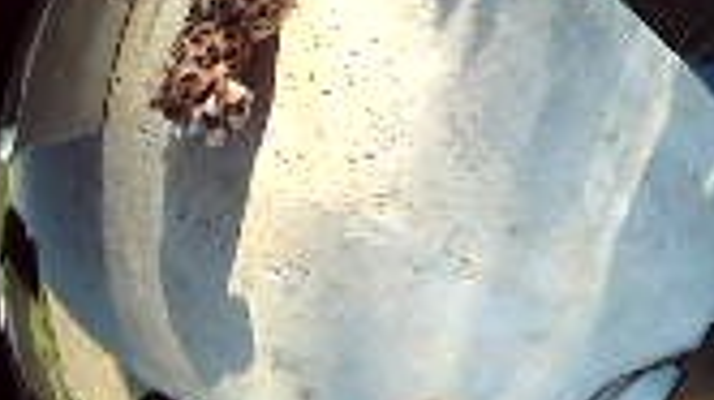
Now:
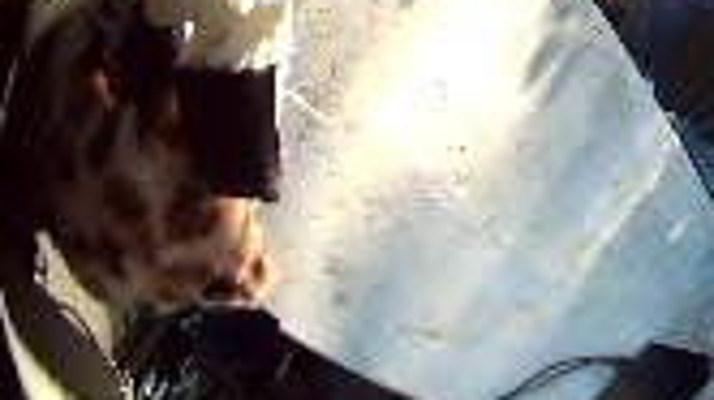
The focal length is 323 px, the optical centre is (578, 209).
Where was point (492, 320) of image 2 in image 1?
[501, 366]
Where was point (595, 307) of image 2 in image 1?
[633, 307]
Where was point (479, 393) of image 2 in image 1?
out of view
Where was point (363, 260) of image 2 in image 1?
[307, 341]
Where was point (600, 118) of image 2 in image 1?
[560, 53]
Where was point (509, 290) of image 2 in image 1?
[510, 324]
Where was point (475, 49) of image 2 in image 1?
[348, 12]
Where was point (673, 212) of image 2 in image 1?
[697, 157]
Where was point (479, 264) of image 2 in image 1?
[455, 304]
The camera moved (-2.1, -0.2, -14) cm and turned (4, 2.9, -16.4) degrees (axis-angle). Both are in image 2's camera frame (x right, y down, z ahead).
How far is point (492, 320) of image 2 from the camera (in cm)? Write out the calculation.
Same point in image 1: (501, 366)
Lens distortion: too large to triangulate
Depth by eye ≈ 44.3 cm
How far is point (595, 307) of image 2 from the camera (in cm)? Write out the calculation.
Same point in image 1: (633, 307)
Lens distortion: small
Without the rotation = (633, 307) rotated by (-4, -2.9, 16.4) degrees = (584, 341)
Parallax in y = 341 - 307 = 34 px
Pixels from centre = 341 - 209 = 132 px
Depth = (focal length × move down - pixels from centre × move ahead) / parallax = (323 × (-0.2) - 132 × (-14)) / 34 = (-64.6 - (-1848)) / 34 = 1783.4 / 34 = 52.5 cm
